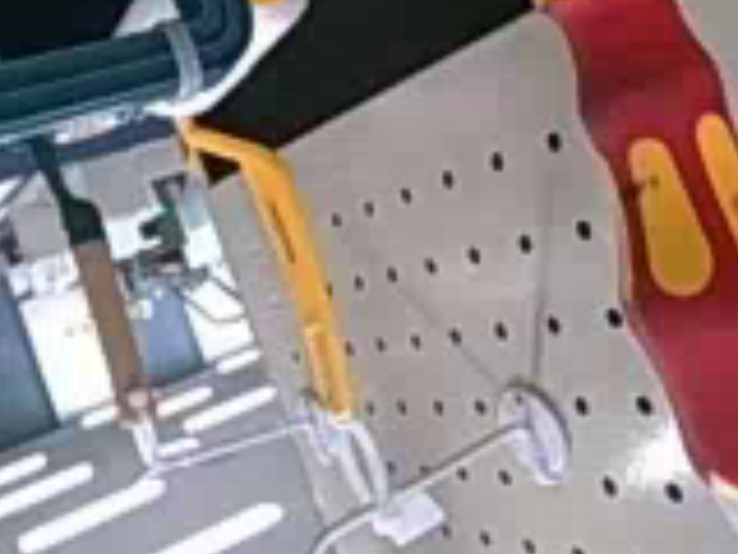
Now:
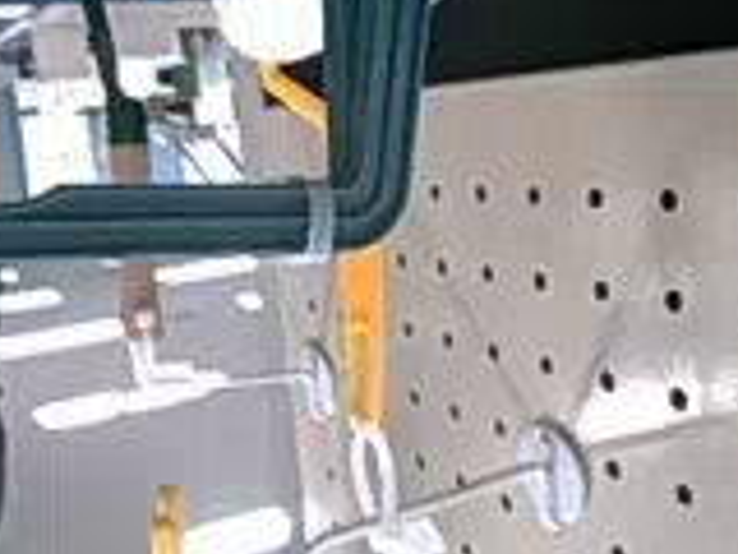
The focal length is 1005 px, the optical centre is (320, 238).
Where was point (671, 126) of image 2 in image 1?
[536, 77]
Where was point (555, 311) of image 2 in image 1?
[493, 278]
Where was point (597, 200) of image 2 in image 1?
[499, 163]
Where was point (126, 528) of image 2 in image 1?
out of view
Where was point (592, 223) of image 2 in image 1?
[500, 186]
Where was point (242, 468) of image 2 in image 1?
out of view
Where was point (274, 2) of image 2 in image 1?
hidden
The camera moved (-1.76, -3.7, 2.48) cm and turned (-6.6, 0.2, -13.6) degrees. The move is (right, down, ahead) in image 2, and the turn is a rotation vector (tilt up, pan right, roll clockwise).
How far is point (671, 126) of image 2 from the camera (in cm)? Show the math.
Same point in image 1: (536, 77)
Lens distortion: small
Without the rotation = (536, 77) rotated by (6.6, -0.2, 13.6) degrees = (584, 14)
Shift in y = 14 - 126 = -112 px
Pixels from centre = 14 - 238 = -224 px
Depth = (focal length × move down - pixels from centre × move ahead) / shift = (1005 × (-3.7) - (-224) × 2.48) / (-112) = (-3718.5 - (-555.52)) / (-112) = -3162.98 / (-112) = 28.2 cm
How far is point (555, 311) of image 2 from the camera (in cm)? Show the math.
Same point in image 1: (493, 278)
Lens distortion: small
Without the rotation = (493, 278) rotated by (6.6, -0.2, 13.6) degrees = (489, 202)
Shift in y = 202 - 311 = -109 px
Pixels from centre = 202 - 238 = -36 px
Depth = (focal length × move down - pixels from centre × move ahead) / shift = (1005 × (-3.7) - (-36) × 2.48) / (-109) = (-3718.5 - (-89.28)) / (-109) = -3629.22 / (-109) = 33.3 cm
